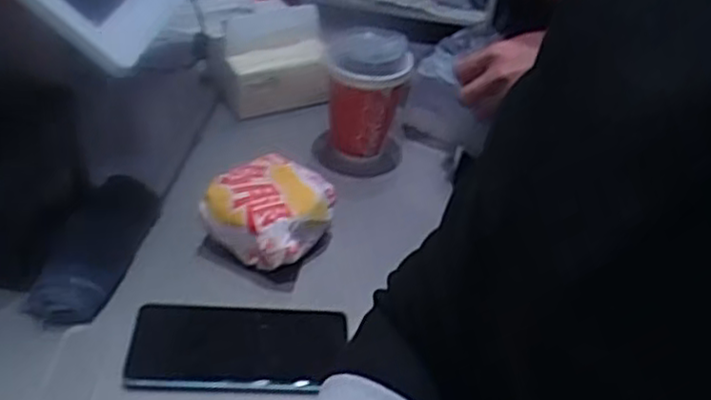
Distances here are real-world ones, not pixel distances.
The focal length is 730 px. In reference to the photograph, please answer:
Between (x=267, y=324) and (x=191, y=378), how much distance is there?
7.5 centimetres

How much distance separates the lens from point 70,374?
0.51 m

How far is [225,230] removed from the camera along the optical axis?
60.6 centimetres

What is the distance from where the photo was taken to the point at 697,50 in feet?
1.77

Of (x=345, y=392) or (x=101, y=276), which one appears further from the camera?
(x=101, y=276)

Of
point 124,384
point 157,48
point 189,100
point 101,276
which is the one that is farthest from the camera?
point 189,100

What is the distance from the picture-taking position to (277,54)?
0.79m

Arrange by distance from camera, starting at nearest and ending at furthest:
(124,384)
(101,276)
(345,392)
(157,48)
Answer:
(345,392) → (124,384) → (101,276) → (157,48)

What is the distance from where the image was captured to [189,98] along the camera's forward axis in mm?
780

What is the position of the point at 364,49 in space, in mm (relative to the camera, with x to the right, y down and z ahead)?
(9, -145, 702)

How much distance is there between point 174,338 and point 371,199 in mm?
259

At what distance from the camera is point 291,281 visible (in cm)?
61.1

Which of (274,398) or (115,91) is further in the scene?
(115,91)

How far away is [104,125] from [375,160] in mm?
272

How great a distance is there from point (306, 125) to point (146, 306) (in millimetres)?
330

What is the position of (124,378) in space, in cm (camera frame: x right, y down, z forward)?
(-16.3, 12.6, 51.4)

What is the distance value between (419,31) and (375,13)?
0.12 meters

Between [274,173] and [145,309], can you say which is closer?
[145,309]

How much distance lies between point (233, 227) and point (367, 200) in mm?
169

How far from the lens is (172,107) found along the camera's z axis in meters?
0.77

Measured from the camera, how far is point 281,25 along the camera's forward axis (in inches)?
31.46

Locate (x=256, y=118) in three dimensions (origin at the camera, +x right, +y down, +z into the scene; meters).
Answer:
(-0.108, -0.089, 0.801)

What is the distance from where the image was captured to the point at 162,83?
0.71 m
